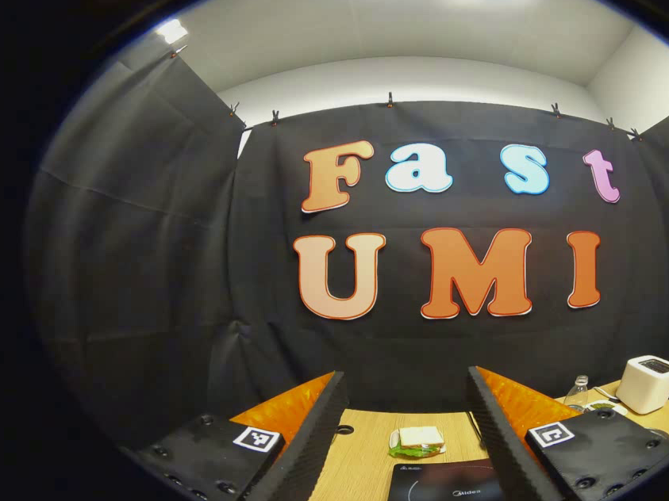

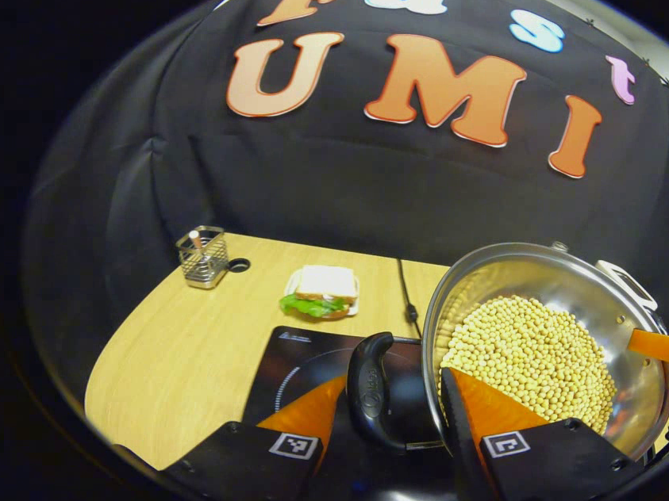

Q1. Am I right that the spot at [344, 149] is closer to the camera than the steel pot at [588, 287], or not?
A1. No.

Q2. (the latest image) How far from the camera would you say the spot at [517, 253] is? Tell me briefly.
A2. Its depth is about 19.4 centimetres.

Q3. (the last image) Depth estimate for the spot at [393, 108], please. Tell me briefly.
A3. It's about 47.7 centimetres away.

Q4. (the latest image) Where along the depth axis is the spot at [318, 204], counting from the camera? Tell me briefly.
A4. The spot at [318, 204] sits about 66.6 centimetres away.

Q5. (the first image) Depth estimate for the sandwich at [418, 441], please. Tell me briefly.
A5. It's 40.8 centimetres away.

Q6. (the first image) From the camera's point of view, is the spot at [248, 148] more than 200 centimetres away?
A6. No.

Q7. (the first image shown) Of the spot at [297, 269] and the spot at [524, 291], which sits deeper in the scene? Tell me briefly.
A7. The spot at [297, 269] lies farther out.

